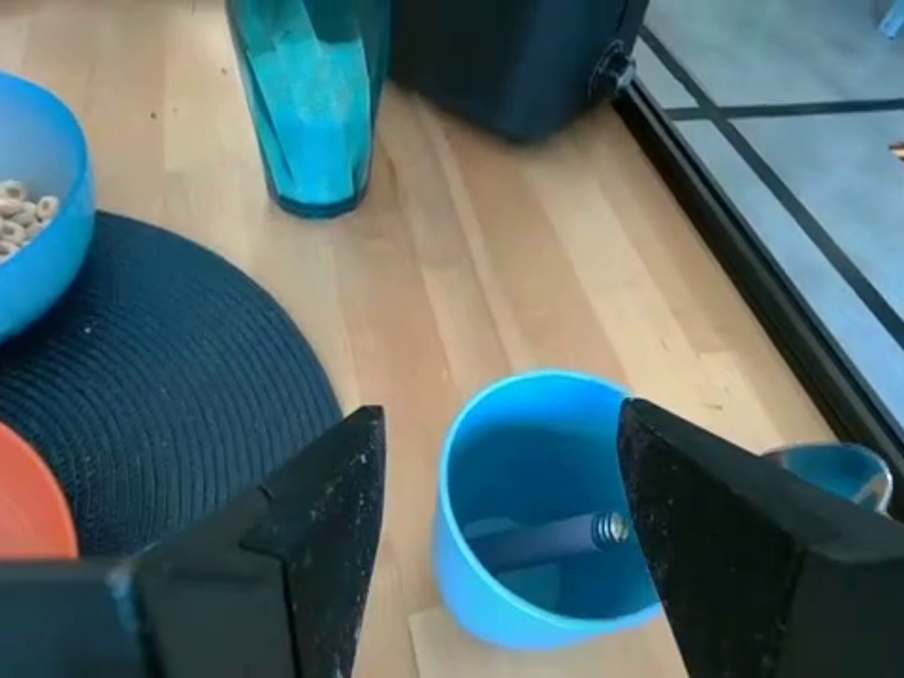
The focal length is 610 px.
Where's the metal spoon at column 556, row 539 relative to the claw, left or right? Right, I think.
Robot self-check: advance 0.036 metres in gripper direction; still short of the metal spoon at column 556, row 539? yep
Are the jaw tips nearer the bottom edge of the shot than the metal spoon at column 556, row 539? Nope.
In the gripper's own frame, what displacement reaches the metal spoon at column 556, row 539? Shift 0.030 metres to the right, 0.078 metres down and 0.068 metres forward.
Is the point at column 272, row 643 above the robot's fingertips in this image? Nope.
